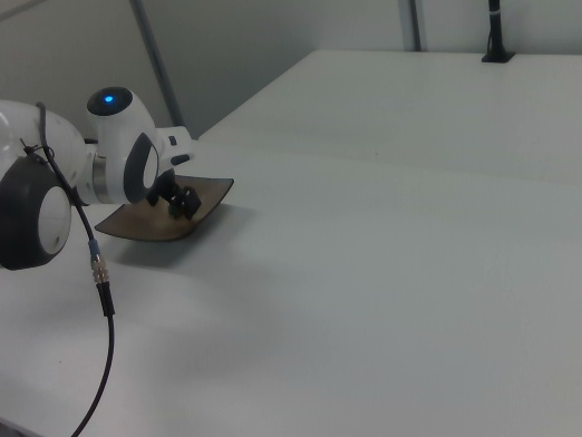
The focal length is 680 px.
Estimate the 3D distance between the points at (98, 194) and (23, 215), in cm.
41.2
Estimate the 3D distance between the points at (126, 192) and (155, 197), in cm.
32.0
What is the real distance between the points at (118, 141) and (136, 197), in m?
0.092
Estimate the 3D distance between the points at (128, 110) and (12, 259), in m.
0.439
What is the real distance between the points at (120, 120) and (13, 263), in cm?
42.2
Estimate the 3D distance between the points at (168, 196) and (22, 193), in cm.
63.0
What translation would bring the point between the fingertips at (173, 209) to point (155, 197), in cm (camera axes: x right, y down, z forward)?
-3.5, -2.2, -0.1
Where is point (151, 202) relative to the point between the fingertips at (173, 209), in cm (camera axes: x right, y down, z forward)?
-4.1, -1.3, -1.2
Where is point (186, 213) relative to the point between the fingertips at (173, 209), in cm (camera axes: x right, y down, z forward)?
3.6, 0.8, -3.5
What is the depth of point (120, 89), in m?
1.066
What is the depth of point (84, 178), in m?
1.027
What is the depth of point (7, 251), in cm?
63.9
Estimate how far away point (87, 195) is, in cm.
104.0
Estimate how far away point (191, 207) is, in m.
1.273
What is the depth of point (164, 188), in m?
1.230
